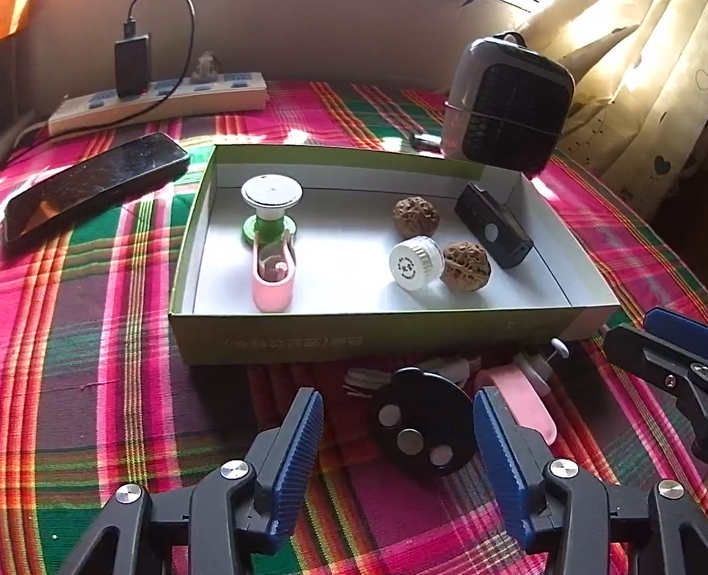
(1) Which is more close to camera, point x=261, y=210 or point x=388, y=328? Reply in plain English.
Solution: It's point x=388, y=328.
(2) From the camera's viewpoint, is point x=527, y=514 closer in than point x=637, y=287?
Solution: yes
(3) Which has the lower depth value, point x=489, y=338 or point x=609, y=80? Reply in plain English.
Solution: Point x=489, y=338 is nearer the lens.
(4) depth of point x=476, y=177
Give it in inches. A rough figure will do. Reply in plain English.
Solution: Maybe 11 inches.
